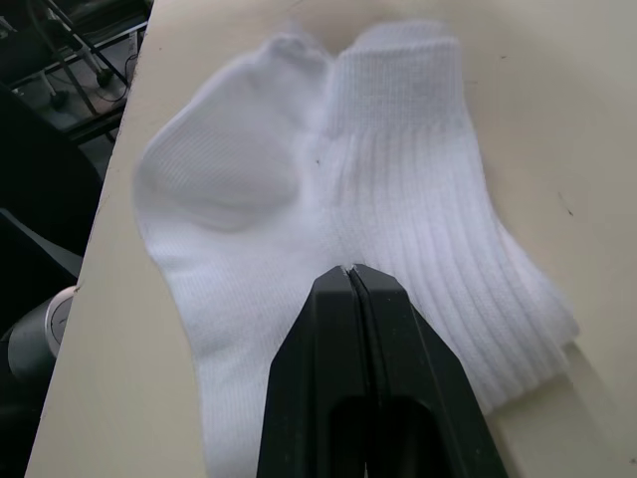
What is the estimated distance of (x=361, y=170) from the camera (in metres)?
0.11

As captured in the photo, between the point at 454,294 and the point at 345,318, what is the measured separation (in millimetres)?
32

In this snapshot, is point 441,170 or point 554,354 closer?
point 554,354

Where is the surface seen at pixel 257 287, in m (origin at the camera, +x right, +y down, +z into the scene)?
(-0.016, 0.014, 0.104)

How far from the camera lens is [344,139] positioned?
0.12 metres

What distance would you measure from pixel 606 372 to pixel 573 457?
0.76 inches

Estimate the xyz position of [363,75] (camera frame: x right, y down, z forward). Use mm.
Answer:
(14, -49, 117)

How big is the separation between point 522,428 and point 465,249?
40 mm

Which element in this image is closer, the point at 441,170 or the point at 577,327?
the point at 577,327

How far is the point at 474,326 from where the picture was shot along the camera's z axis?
83 millimetres

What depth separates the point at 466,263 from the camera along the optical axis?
9.1cm

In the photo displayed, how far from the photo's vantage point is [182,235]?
12.0 cm

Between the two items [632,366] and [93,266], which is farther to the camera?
[93,266]

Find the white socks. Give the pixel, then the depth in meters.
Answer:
(398, 198), 0.107 meters

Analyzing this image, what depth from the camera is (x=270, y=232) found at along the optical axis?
0.12m

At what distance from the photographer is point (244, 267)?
0.11 metres

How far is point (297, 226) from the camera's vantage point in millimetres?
113

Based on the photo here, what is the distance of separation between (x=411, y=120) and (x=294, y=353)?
0.258 ft
